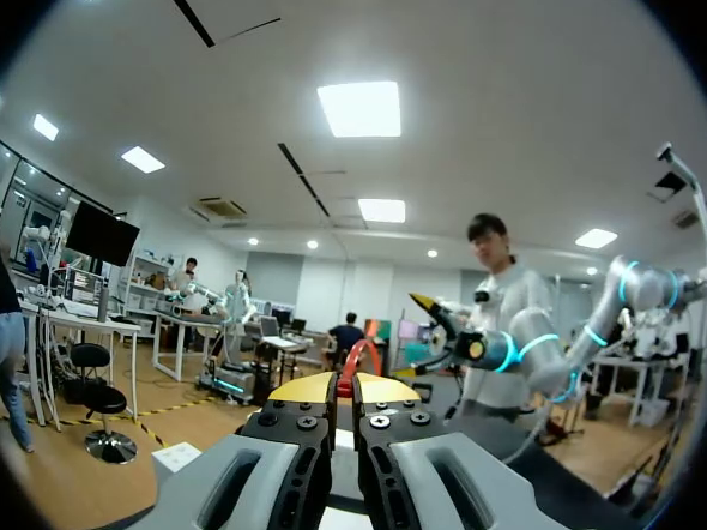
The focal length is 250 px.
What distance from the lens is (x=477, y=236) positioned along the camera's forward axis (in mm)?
933

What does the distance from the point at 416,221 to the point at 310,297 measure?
266.3cm

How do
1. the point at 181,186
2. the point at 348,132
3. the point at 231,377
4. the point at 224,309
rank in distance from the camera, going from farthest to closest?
the point at 181,186
the point at 224,309
the point at 231,377
the point at 348,132

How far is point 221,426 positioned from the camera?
159.2cm

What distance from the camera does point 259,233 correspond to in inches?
179.57

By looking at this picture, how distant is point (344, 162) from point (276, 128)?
809 mm

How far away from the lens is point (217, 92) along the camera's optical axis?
1529 millimetres

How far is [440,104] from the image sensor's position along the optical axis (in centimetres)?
158.4

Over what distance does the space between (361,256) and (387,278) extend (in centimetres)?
71.0

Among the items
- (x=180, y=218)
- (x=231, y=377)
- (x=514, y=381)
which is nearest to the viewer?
(x=514, y=381)

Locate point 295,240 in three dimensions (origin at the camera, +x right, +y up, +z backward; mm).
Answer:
(-1104, 468, -4739)

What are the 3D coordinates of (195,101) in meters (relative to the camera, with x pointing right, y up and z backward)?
(-1.386, 1.456, -1.576)

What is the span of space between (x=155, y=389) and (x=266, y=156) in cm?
275.5

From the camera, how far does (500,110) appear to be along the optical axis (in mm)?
1465

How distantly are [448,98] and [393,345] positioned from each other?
13.926 ft

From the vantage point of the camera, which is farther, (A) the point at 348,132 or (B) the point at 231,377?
(B) the point at 231,377

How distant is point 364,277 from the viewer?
515.8cm

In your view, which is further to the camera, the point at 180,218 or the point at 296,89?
the point at 180,218

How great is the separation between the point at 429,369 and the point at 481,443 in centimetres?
35.7

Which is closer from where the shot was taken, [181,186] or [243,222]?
[181,186]

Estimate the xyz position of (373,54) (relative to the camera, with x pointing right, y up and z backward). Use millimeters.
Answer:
(137, 1364, -1225)

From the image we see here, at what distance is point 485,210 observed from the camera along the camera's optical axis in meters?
3.042

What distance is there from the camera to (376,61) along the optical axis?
128.4 cm
